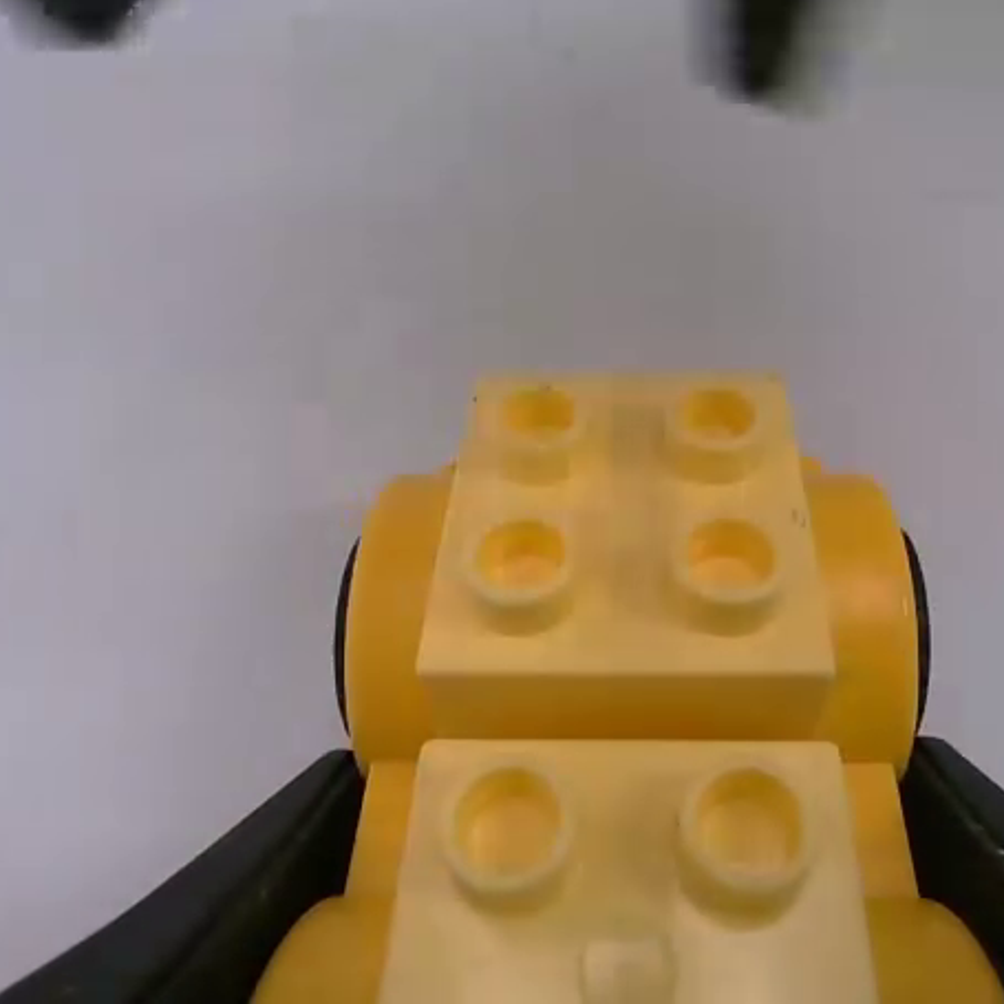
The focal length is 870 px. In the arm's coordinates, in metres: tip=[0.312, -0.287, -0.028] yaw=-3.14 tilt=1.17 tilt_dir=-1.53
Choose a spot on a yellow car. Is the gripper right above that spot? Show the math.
Yellow car: at (627, 647)
Spot straight below the gripper: (632, 795)
Gap right in the image: about 0.002 m
Gap up in the image: about -0.001 m
Image right, in the arm's axes = (cos(yaw), sin(yaw)) = (cos(-3.14), sin(-3.14)) = (-1.000, -0.002)
Image up, in the arm's axes = (-sin(yaw), cos(yaw)) = (0.002, -1.000)
Move = gap right * image right + gap up * image up = 0.002 * (-1.000, -0.002) + (-0.001) * (0.002, -1.000) = (-0.002, 0.001) m
Goal = tip + move = (0.312, -0.287) + (-0.002, 0.001) = (0.310, -0.286) m
Distance to move = sqrt((-0.002)^2 + 0.001^2) = 0.002 m
Lined up (within 0.02 m)? 0.002 < 0.02, so yes
